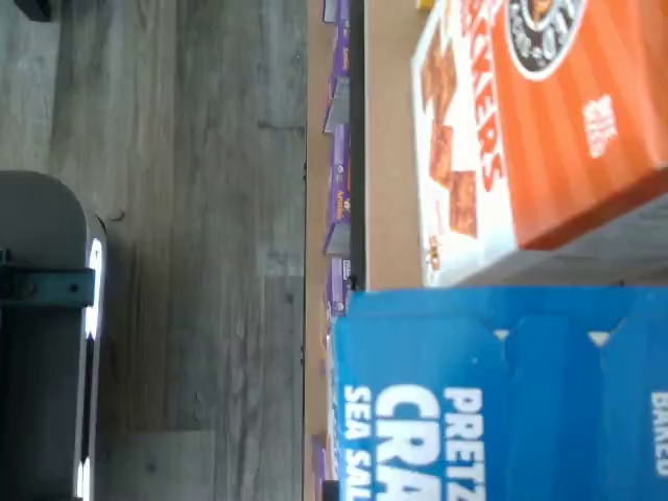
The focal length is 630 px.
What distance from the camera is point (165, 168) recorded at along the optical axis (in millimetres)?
1079

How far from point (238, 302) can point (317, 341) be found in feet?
0.54

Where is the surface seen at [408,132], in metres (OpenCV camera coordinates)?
(0.037, -0.073, 0.354)

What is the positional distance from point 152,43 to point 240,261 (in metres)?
0.42

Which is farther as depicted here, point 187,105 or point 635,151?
point 187,105

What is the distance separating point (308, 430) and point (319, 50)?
62.7 centimetres

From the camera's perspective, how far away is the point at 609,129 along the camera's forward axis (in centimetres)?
15.0

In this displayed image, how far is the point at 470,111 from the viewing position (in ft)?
0.81

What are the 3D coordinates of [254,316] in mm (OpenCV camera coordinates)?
(-148, 91, 1044)

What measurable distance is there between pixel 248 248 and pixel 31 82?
46.8 cm

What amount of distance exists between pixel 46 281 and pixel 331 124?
0.51 metres

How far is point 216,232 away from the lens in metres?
1.07

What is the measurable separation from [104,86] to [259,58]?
272 mm

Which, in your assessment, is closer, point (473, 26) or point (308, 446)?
point (473, 26)

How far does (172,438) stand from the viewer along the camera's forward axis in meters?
0.99

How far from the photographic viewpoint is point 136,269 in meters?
1.04

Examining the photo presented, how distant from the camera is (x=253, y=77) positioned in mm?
1132

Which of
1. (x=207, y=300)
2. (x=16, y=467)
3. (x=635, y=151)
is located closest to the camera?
(x=635, y=151)

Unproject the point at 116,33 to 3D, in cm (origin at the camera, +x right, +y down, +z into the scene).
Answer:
(-40.0, -40.2, 111.9)

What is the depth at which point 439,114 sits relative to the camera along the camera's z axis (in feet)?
0.96

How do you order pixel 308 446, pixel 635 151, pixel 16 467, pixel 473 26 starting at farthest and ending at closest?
pixel 308 446, pixel 16 467, pixel 473 26, pixel 635 151

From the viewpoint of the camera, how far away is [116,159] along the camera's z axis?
3.519 ft

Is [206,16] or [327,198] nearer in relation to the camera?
[327,198]
